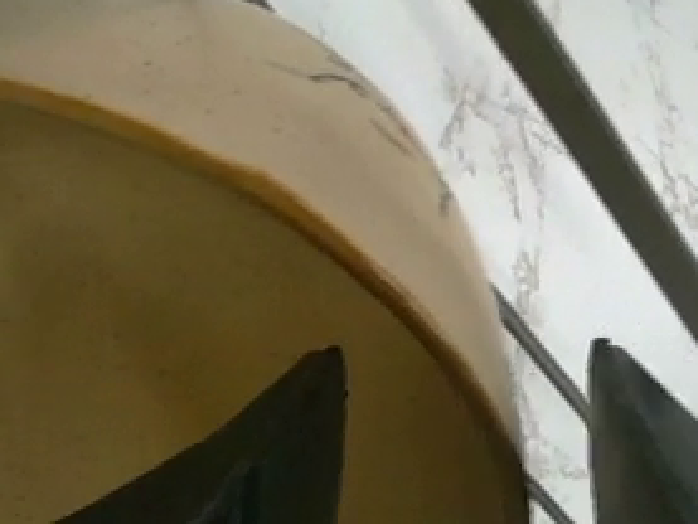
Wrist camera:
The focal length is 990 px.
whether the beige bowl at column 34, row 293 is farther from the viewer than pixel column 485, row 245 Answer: No.
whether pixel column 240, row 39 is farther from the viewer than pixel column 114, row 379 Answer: No.
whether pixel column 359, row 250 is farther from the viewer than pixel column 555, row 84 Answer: No.
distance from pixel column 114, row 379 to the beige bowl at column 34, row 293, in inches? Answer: 0.8 inches.
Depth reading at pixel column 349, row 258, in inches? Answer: 3.8 inches.
